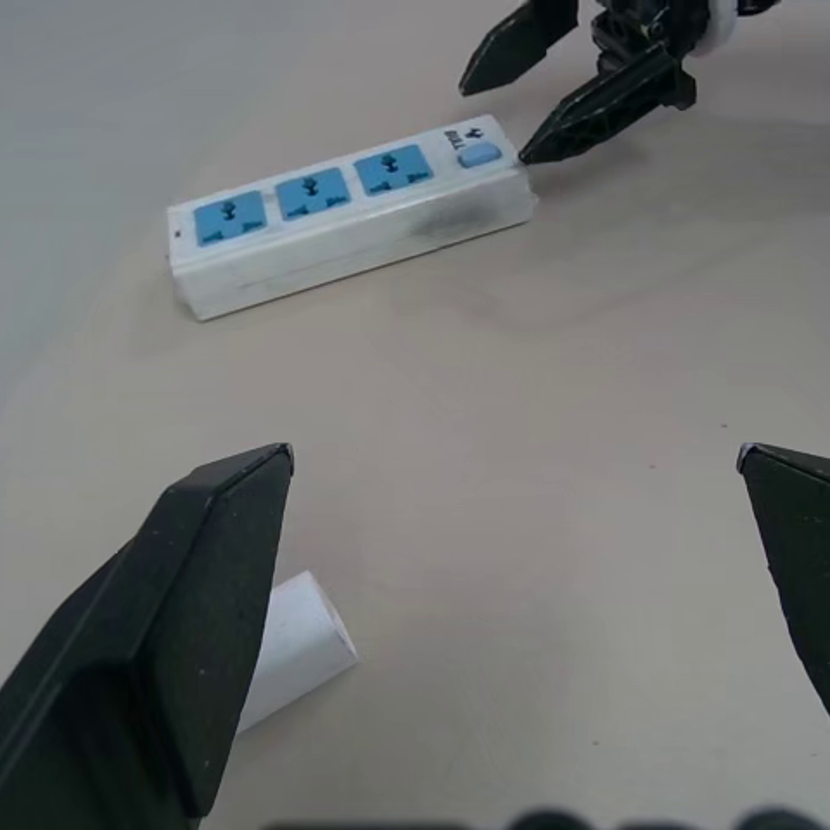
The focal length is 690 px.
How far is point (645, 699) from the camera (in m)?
0.206
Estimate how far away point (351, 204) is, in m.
0.322
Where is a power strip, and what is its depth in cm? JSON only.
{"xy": [294, 232], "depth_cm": 31.5}
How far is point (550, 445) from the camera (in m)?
0.270
